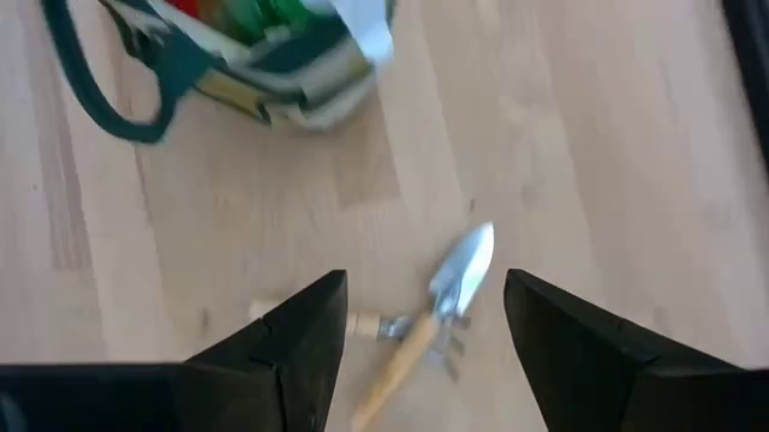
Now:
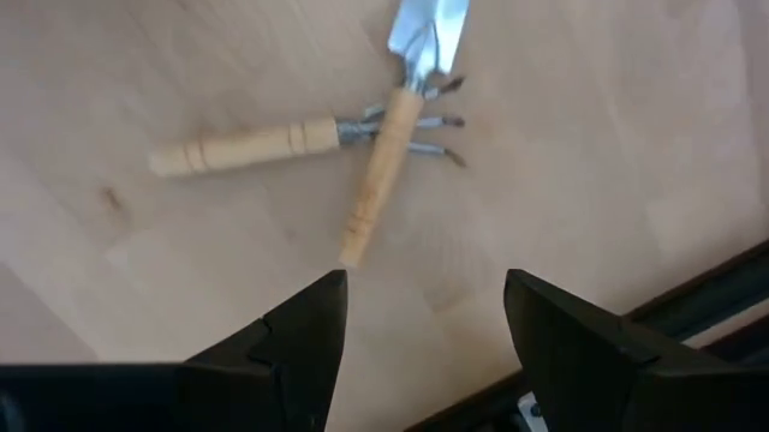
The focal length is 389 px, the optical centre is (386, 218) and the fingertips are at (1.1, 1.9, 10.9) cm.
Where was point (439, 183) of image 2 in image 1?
[435, 387]
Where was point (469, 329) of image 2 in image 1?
out of view
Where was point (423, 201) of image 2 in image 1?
[420, 398]
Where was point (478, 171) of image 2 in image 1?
[466, 385]
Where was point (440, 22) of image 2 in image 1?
[464, 281]
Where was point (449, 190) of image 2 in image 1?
[442, 395]
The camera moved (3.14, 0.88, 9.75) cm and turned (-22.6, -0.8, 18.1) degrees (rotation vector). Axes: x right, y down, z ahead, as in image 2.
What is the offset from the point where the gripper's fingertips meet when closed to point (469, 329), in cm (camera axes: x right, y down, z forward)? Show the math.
Same point in image 1: out of view, so can't triangulate
Depth ≈ 24.8 cm
Right of the camera = (x - centre x) × depth / focal length = (469 - 386) × 24.8 / 389 = 5.3 cm
Down from the camera = (y - centre y) × depth / focal length = (329 - 218) × 24.8 / 389 = 7.1 cm
Offset = (right, down, depth) - fingertips = (5.3, 7.1, 24.8) - (1.1, 1.9, 10.9) = (4.2, 5.2, 13.9) cm
Would closing now pinch that exact spot? no
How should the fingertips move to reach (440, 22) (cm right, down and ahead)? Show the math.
Same point in image 1: (464, 281)
Lens distortion: small
With the camera's turn undone = (464, 281) rotated by (22.6, 0.8, -18.1) degrees = (463, 98)
Shift in y = 98 - 22 = 76 px
Pixels from centre = 98 - 218 = -120 px
Depth = (focal length × move down - pixels from centre × move ahead) / shift = (389 × 0.88 - (-120) × 9.75) / 76 = (342.32 - (-1170)) / 76 = 1512.32 / 76 = 19.9 cm
Right of the camera = (x - centre x) × depth / focal length = (440 - 386) × 19.9 / 389 = 2.8 cm
Down from the camera = (y - centre y) × depth / focal length = (22 - 218) × 19.9 / 389 = -10.0 cm
Offset = (right, down, depth) - fingertips = (2.8, -10.0, 19.9) - (1.1, 1.9, 10.9) = (1.7, -11.9, 9.0) cm
Would closing now pinch that exact spot? no
